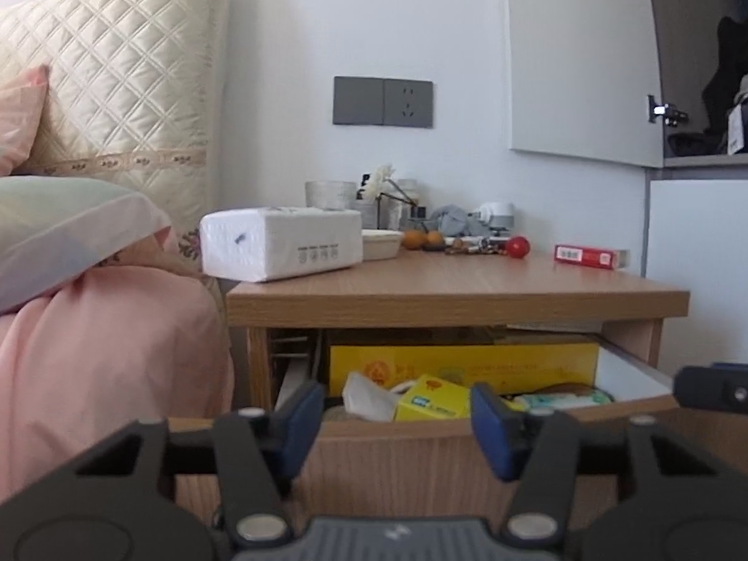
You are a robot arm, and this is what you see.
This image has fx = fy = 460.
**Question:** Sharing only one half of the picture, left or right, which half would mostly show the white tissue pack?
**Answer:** left

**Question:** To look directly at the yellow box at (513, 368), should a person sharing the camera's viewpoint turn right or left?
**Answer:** right

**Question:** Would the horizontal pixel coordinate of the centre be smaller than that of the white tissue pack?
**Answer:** no

